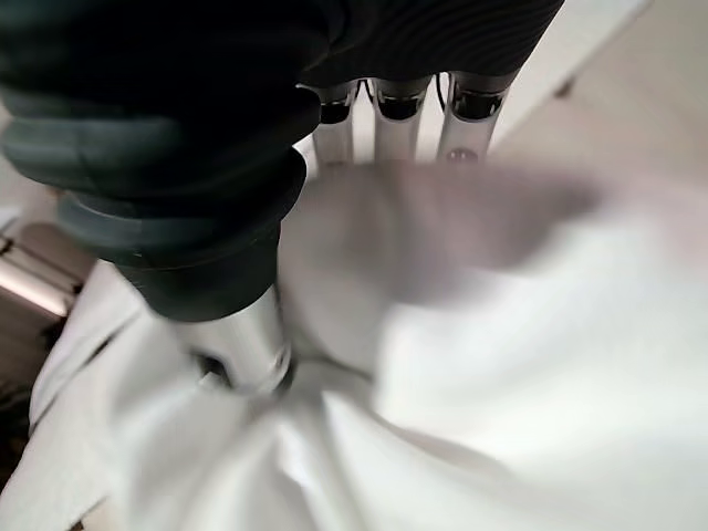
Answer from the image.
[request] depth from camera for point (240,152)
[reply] approx. 6.6 cm
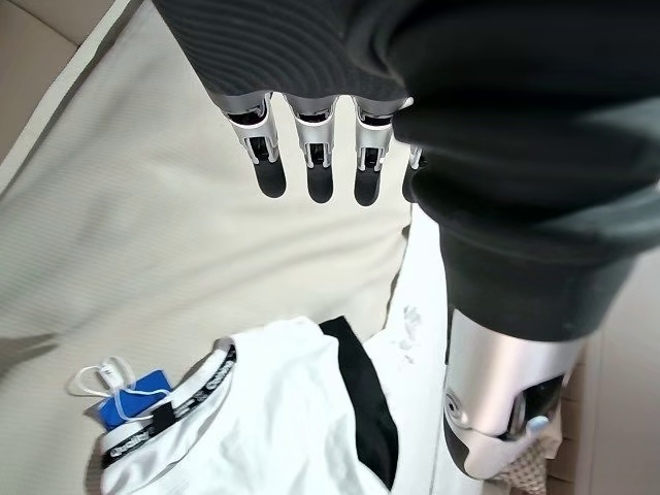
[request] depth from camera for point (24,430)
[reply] approx. 23.9 cm
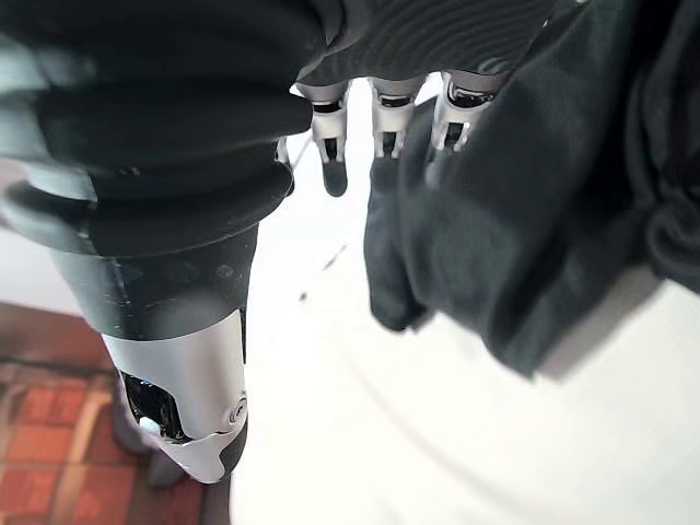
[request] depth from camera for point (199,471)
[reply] approx. 9.5 cm
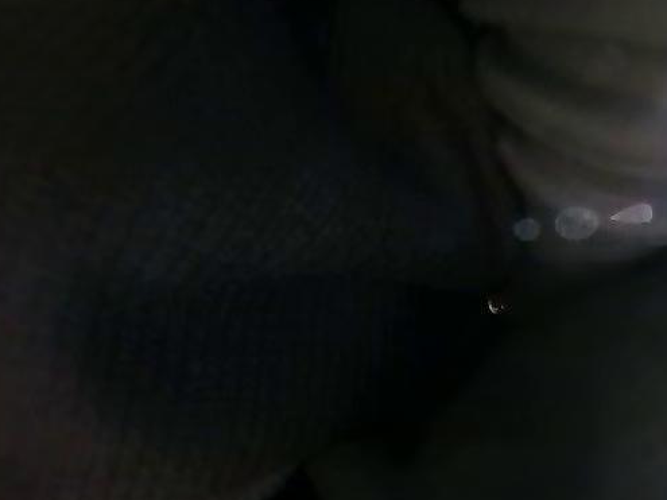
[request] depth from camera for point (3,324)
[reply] approx. 6.0 cm
